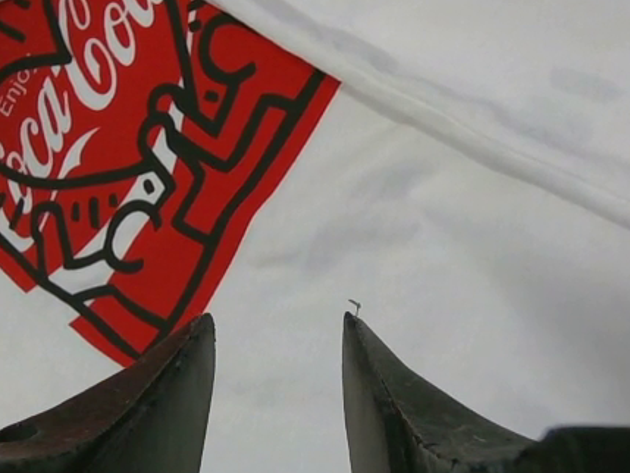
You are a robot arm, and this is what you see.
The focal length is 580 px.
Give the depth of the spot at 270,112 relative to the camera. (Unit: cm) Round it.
31 centimetres
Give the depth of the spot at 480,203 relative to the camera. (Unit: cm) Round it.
27 centimetres
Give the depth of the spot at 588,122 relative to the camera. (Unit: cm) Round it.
23 centimetres
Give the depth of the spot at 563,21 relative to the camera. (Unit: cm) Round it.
27 centimetres
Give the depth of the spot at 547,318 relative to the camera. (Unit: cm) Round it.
26 centimetres
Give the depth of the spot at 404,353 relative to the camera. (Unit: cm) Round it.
28 centimetres
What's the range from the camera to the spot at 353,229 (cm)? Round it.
29 centimetres
